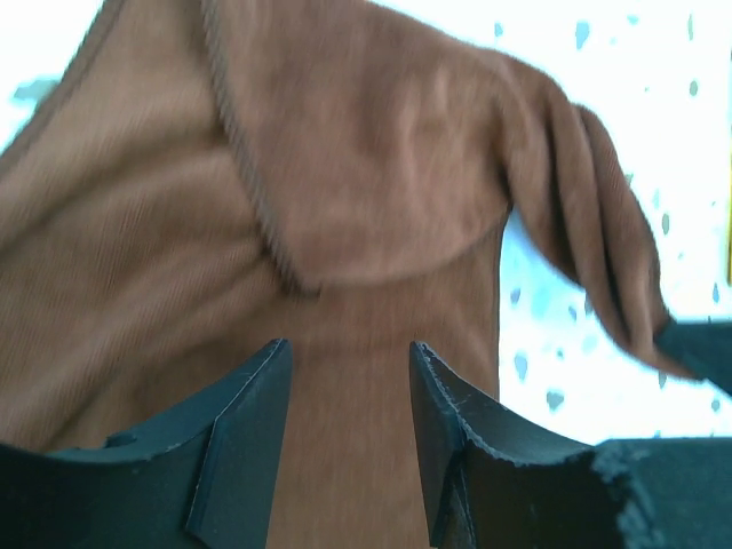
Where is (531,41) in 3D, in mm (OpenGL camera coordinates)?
(91, 136, -254)

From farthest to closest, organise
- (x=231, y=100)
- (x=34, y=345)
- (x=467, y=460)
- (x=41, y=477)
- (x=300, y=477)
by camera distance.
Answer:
1. (x=300, y=477)
2. (x=231, y=100)
3. (x=34, y=345)
4. (x=467, y=460)
5. (x=41, y=477)

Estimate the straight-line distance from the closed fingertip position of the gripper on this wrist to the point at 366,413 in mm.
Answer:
72

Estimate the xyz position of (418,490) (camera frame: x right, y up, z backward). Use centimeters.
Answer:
(2.3, -10.8, -22.6)

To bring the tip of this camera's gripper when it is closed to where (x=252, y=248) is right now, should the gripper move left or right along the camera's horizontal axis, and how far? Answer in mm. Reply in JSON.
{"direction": "left", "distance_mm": 39}

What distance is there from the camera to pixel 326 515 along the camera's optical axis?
0.201 meters

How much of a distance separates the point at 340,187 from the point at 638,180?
0.245m

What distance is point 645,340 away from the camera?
0.198 metres

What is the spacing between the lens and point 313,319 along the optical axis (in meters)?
0.192

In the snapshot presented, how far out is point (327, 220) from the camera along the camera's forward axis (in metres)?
0.178

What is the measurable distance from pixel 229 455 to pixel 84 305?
0.104 metres

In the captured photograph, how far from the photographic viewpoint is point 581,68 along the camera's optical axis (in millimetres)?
278

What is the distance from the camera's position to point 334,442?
0.202 meters

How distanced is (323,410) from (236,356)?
0.047m

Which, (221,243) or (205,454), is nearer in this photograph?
(205,454)

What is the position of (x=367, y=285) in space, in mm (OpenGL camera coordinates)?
(-3, -3, -204)

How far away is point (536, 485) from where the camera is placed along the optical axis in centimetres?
4.5

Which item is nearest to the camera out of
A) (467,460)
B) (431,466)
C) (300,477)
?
(467,460)

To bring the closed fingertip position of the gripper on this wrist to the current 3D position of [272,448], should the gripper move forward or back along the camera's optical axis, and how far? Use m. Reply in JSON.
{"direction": "back", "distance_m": 0.030}

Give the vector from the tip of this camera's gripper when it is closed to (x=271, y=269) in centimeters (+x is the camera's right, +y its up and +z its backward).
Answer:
(-3.2, 2.8, -3.0)

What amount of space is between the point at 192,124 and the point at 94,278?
66 millimetres

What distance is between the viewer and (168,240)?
0.163 m

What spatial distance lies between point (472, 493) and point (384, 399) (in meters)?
0.156

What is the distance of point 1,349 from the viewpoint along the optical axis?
0.140 metres

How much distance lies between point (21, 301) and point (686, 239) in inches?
16.63

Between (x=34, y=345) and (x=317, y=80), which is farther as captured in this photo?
(x=317, y=80)

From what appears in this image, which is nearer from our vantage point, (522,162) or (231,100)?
(231,100)
